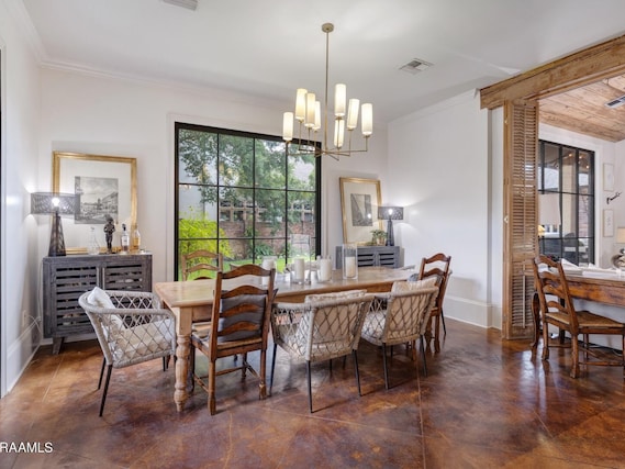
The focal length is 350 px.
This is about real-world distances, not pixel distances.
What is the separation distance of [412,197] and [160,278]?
12.3ft

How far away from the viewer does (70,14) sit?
2.77 metres

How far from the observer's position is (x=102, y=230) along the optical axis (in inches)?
147

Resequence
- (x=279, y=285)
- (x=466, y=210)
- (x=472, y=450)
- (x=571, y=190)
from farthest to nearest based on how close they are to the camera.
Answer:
1. (x=571, y=190)
2. (x=466, y=210)
3. (x=279, y=285)
4. (x=472, y=450)

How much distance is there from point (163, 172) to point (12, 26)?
177 cm

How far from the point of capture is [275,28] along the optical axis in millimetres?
2975

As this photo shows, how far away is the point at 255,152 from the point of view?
15.5ft

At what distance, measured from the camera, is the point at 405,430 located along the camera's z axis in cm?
211

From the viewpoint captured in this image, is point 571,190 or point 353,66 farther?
point 571,190

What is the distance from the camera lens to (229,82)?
13.5 feet

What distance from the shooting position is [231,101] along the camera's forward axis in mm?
4485

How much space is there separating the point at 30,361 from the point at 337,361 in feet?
9.14

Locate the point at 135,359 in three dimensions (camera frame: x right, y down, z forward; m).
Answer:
(-1.18, 0.83, 2.27)

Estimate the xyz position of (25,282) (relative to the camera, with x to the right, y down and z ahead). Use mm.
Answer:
(-2597, 436, 3075)

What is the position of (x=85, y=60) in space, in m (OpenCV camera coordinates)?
(-2.37, -1.81, 3.54)

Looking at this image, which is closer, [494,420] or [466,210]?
[494,420]

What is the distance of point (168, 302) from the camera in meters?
2.29

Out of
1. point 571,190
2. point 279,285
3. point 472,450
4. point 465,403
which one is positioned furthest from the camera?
point 571,190

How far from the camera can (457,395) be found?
2557 mm

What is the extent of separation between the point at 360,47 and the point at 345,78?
2.32ft

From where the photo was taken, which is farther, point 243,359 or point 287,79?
point 287,79

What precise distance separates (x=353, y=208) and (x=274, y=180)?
1.35 m

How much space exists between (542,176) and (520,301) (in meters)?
2.56
